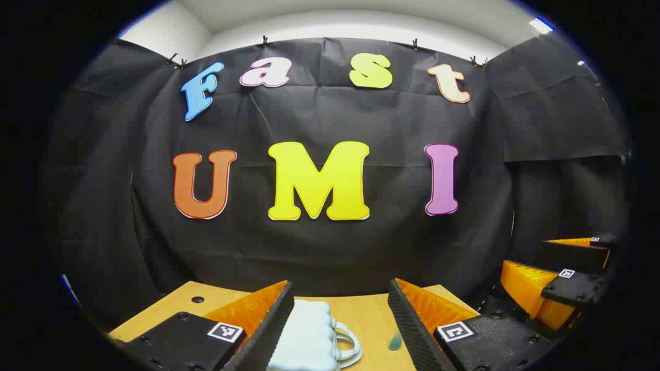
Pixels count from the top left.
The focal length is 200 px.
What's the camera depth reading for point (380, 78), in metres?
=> Its depth is about 0.65 m.
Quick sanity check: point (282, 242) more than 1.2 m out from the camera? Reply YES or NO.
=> NO
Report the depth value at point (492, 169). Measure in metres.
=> Its depth is about 0.59 m.
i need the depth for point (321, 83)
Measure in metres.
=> 0.65 m or so.
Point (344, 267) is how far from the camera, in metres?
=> Close to 0.60 m.
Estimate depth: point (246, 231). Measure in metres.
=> It's roughly 0.60 m from the lens.
